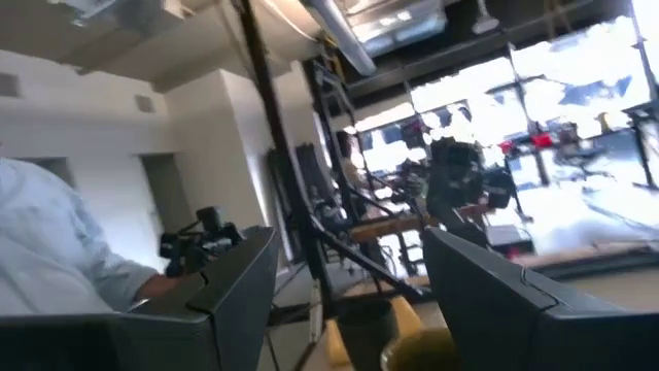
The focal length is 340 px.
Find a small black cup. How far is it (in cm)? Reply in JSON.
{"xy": [367, 323], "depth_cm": 40.4}
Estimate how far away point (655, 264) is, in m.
0.664
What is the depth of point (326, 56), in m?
4.583
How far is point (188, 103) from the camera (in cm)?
435.3
